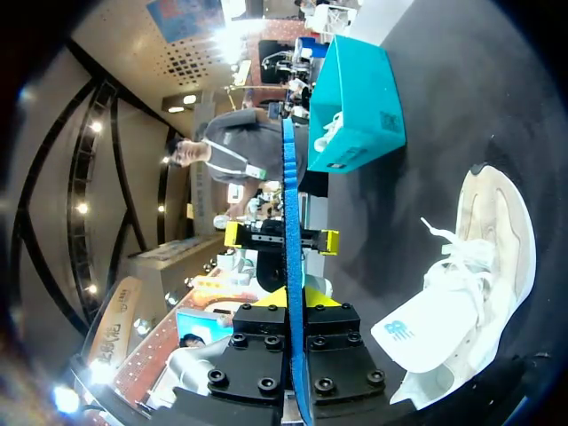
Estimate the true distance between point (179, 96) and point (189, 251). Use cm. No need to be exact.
approx 553 centimetres
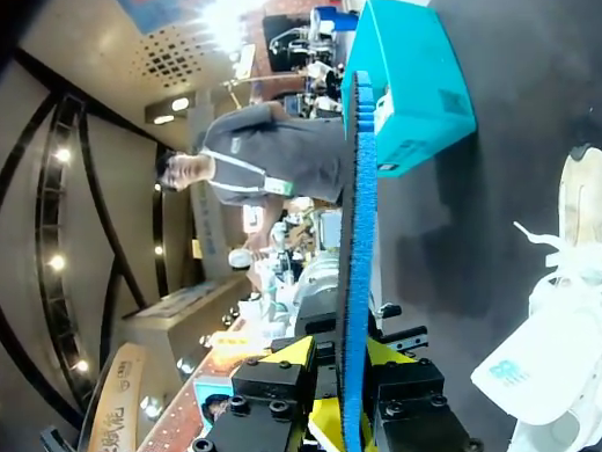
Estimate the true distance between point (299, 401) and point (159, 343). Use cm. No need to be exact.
approx 573 centimetres
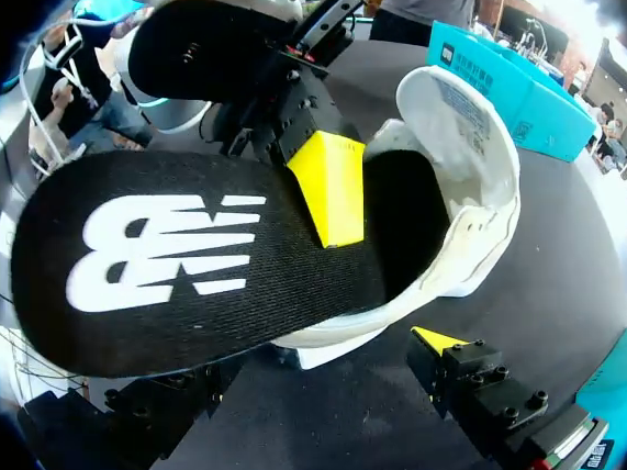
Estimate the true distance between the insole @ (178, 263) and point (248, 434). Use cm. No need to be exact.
approx 18 centimetres
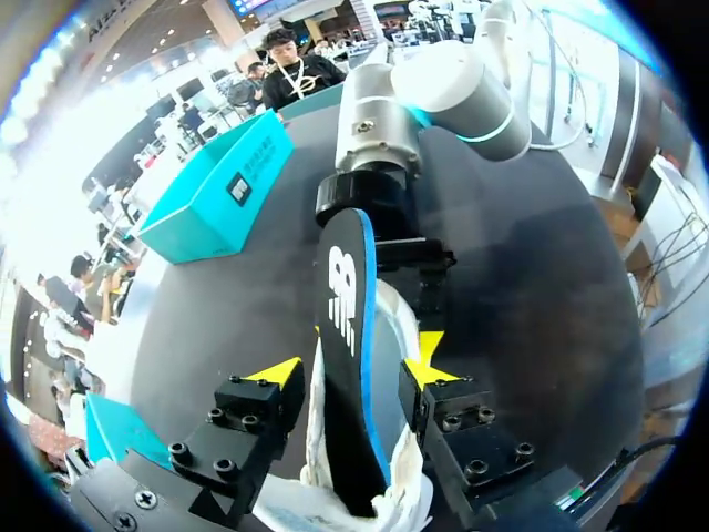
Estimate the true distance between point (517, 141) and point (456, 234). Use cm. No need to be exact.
approx 15 centimetres
